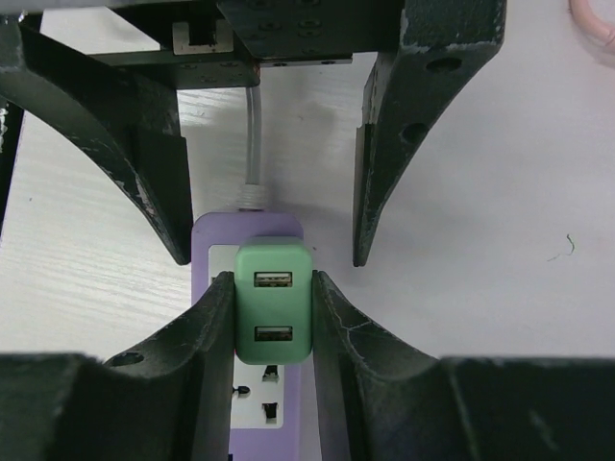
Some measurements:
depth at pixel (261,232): 7.0 inches
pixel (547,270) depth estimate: 9.1 inches
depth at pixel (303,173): 8.8 inches
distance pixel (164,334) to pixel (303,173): 5.9 inches
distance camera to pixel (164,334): 3.4 inches
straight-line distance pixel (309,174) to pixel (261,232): 2.3 inches
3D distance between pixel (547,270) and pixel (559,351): 1.7 inches
